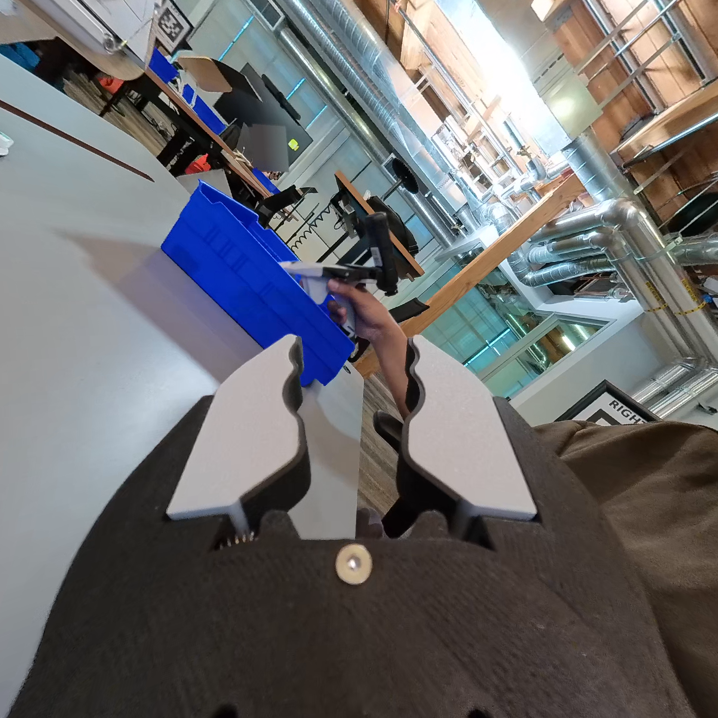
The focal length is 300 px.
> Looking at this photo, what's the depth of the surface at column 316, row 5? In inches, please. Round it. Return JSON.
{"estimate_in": 158}
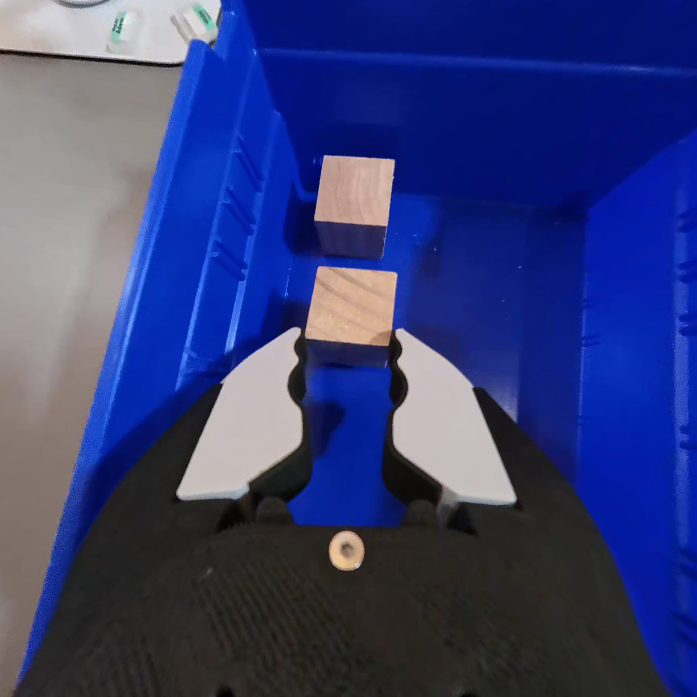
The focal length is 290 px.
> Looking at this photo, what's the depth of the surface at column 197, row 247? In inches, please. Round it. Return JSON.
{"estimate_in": 4}
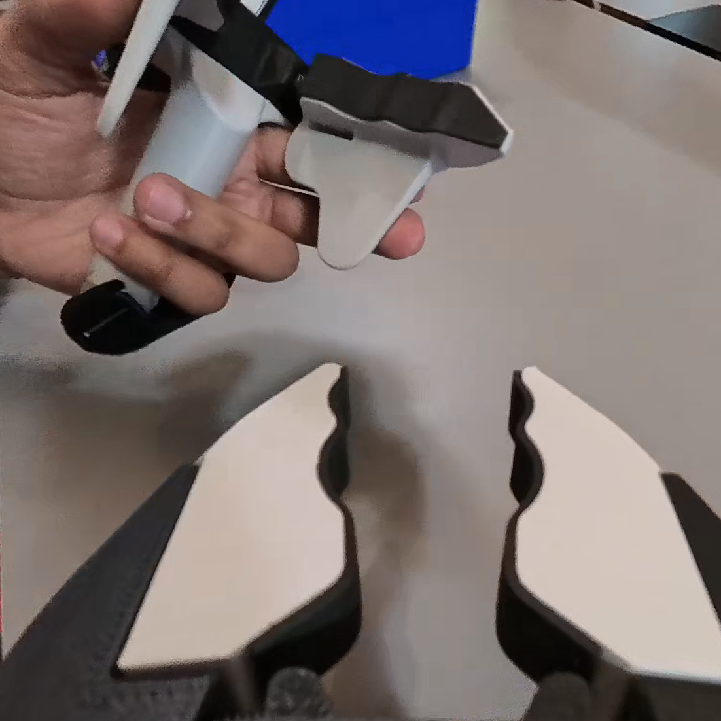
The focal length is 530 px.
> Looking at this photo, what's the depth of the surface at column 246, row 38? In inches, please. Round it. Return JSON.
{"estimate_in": 8}
